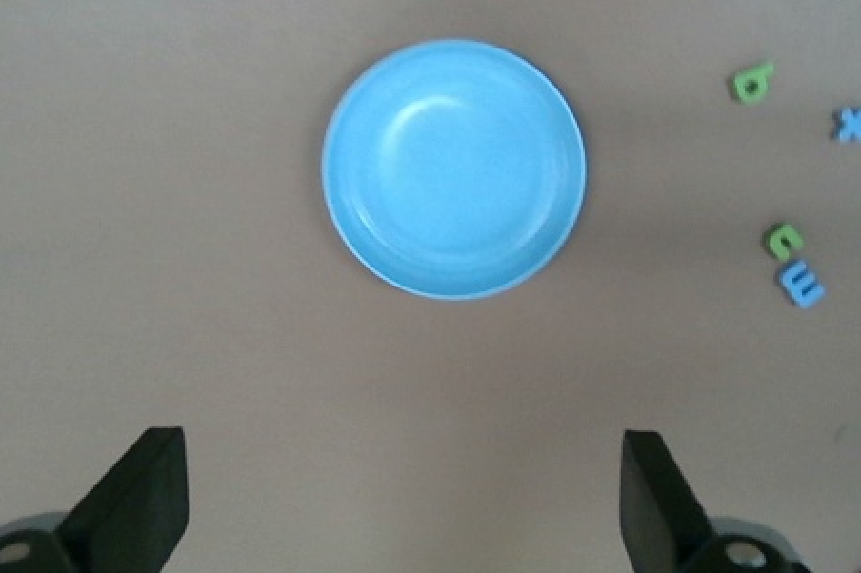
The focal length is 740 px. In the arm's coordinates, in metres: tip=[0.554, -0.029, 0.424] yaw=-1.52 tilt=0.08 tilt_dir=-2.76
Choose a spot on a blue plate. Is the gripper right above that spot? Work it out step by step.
Blue plate: at (454, 172)
Where the gripper would land: (423, 188)
Gap right in the image ≈ 0.025 m
Gap up in the image ≈ 0.013 m
Image right, in the arm's axes = (cos(yaw), sin(yaw)) = (cos(-1.52), sin(-1.52)) = (0.051, -0.999)
Image up, in the arm's axes = (-sin(yaw), cos(yaw)) = (0.999, 0.051)
Move = gap right * image right + gap up * image up = 0.025 * (0.051, -0.999) + 0.013 * (0.999, 0.051) = (0.014, -0.024) m
New position = tip + move = (0.554, -0.029) + (0.014, -0.024) = (0.568, -0.053) m
Length of the move = sqrt(0.014^2 + (-0.024)^2) = 0.028 m
Lined up (within 0.02 m)? 0.028 >= 0.02, so no
